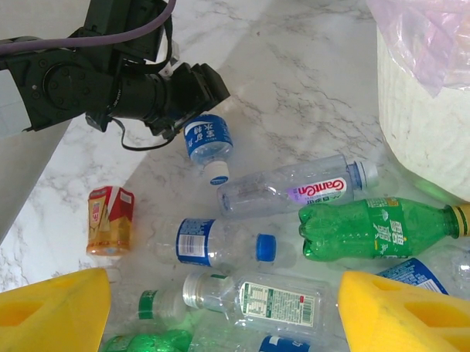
Operator: From the camera's own point of view, is the bin at x=427, y=128 toward its right or left?
Robot: Right.
Operator: If this photo were rotated 180 degrees, which side would the green bottle at x=377, y=228 be on, left or right?
Robot: Left.
